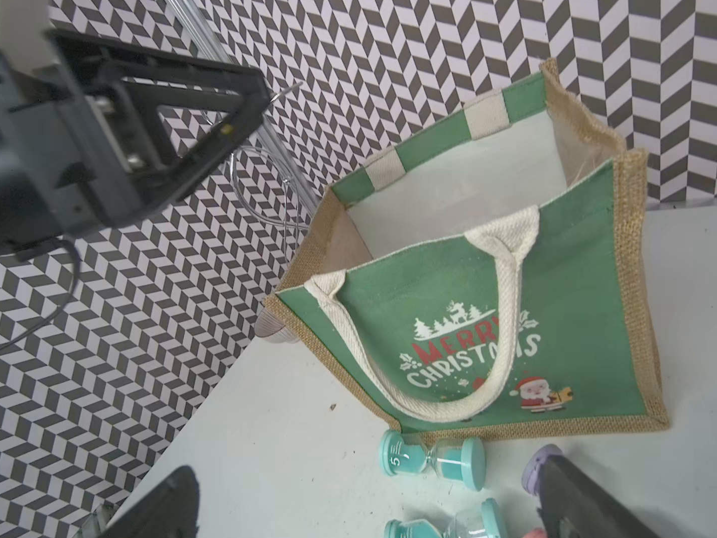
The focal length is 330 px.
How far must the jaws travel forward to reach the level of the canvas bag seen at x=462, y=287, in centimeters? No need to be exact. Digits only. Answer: 14
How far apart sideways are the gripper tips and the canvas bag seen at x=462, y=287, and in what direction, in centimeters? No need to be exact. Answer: right by 7
